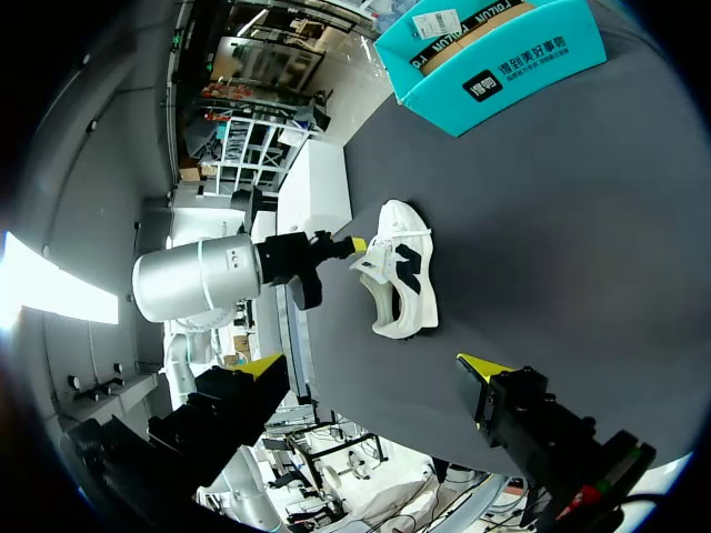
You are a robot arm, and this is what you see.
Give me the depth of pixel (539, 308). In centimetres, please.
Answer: 28.2
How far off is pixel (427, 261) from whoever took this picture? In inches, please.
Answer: 17.7
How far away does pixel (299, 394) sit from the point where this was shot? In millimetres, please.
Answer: 1253
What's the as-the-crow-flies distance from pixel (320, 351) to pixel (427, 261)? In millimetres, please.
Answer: 662
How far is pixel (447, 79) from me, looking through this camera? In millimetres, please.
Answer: 247
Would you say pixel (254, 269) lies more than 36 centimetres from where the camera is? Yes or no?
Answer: no
